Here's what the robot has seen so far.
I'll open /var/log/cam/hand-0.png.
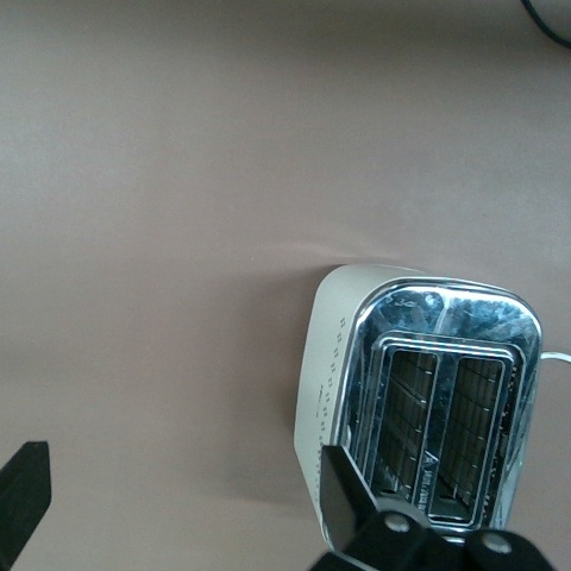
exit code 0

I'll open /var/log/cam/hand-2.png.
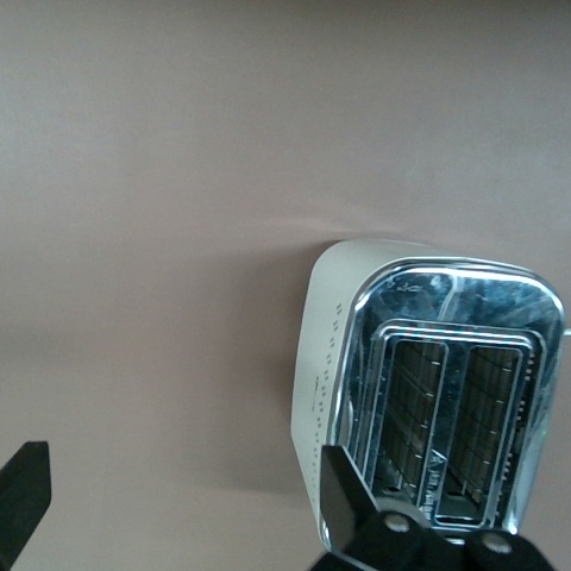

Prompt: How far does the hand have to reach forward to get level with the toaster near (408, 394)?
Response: About 192 mm

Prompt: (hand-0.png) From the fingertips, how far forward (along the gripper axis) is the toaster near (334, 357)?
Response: About 223 mm

